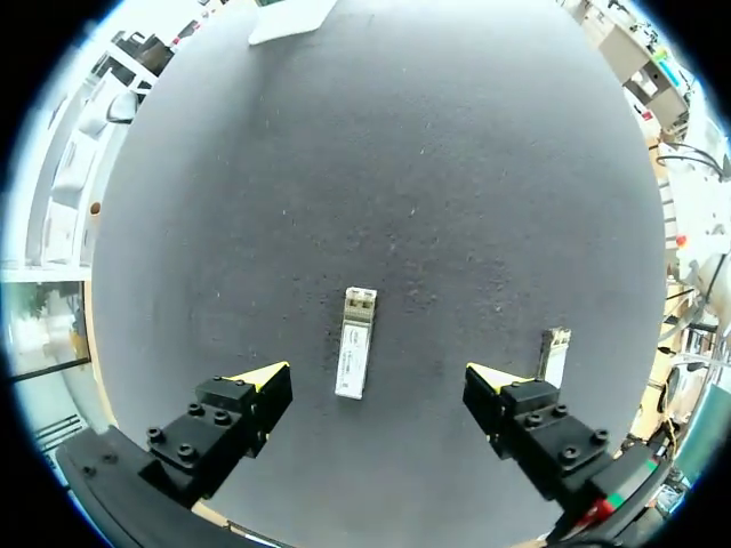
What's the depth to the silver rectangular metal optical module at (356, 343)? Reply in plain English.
From the look of it, the silver rectangular metal optical module at (356, 343) is 10.9 cm from the camera.
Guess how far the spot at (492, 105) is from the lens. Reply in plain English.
The depth of the spot at (492, 105) is 11.4 cm.
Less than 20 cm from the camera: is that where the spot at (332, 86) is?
yep
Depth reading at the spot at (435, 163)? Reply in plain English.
The distance between the lens and the spot at (435, 163) is 11.6 cm.
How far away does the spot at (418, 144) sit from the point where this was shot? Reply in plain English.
From where the picture was taken, the spot at (418, 144) is about 11.7 cm away.
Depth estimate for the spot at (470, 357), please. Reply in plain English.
The camera depth at the spot at (470, 357) is 11.3 cm.
